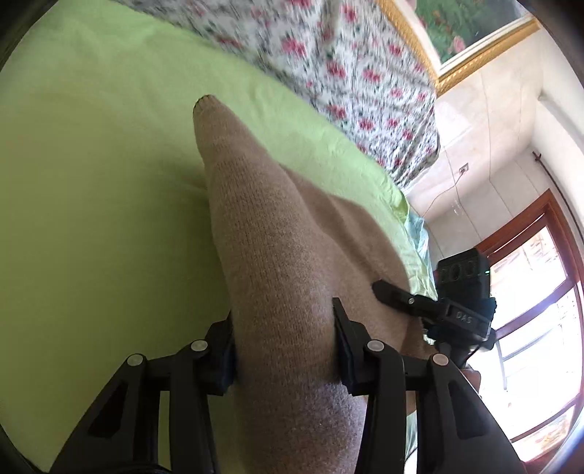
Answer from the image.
(1) What's the distance between the spot at x=140, y=124 and the spot at x=188, y=124 (centimeters)? A rough figure will do. Just the number.
Solution: 7
(2) What's the distance between the spot at x=274, y=377 and the spot at x=355, y=152 (centimeters)? A rough figure will do. Just the number.
Solution: 58
(3) What's the distance between the spot at x=364, y=171 and the spot at x=309, y=135 (centimeters)? A rough figure will do. Just the number.
Solution: 24
(4) I want the depth gap: how far behind the spot at x=188, y=124 is the spot at x=364, y=171 (centimeters)? A rough figure will do. Just the number.
Solution: 36
(5) For this image, determine the depth of the spot at x=214, y=92. In centimeters, please. A rough figure will do. Just the number.
Solution: 27
(6) The spot at x=140, y=124 is how far from the camera (centimeters)? A rough figure will do. Just the number.
Solution: 18
(7) please estimate depth for the spot at x=355, y=152
In centimeters, please. A rough figure will do. Just the number.
Solution: 54
